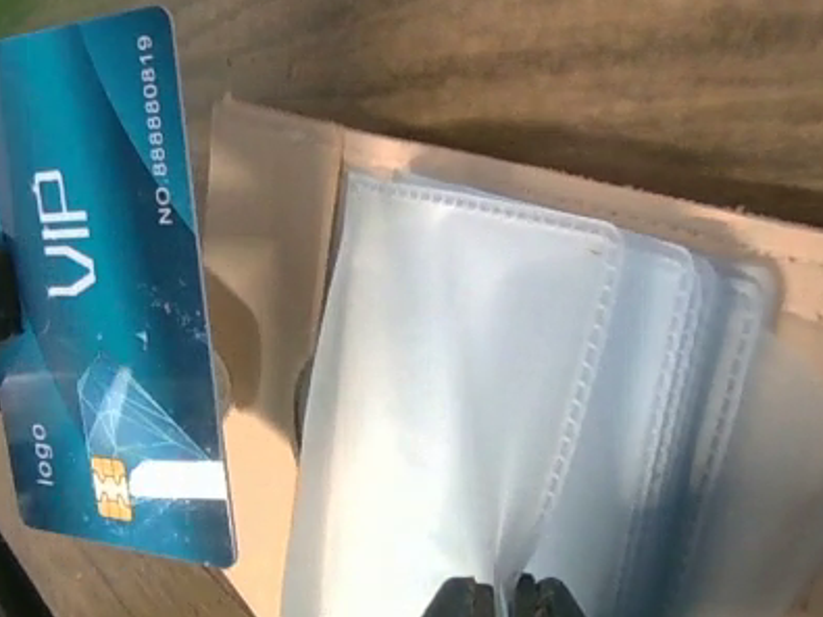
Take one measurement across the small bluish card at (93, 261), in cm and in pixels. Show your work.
True size ≈ 8.4 cm
Edge pixels: (55, 30), (141, 548)
Apparent size = sqrt((141 - 55)^2 + (548 - 30)^2) = 525 px
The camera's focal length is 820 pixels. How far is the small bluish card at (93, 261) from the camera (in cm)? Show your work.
Depth = focal length * true size / apparent size = 820 * 8.4 / 525 = 13.1 cm
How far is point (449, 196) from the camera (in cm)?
11.1
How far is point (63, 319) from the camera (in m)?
0.134
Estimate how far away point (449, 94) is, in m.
0.128
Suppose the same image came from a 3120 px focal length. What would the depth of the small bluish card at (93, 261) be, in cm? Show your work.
Depth = focal length * true size / apparent size = 3120 * 8.4 / 525 = 49.9 cm
